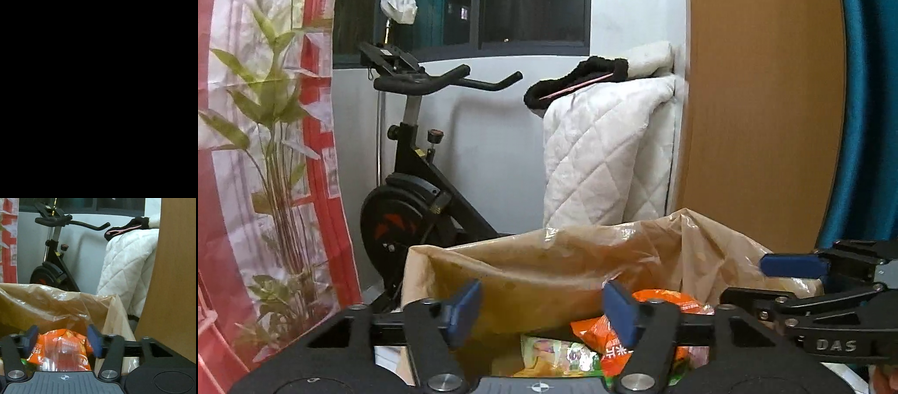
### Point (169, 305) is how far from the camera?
around 16.1 inches

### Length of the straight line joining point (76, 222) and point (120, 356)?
around 48.6 inches

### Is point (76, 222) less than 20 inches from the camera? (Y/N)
N

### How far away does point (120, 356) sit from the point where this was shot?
around 2.9 inches

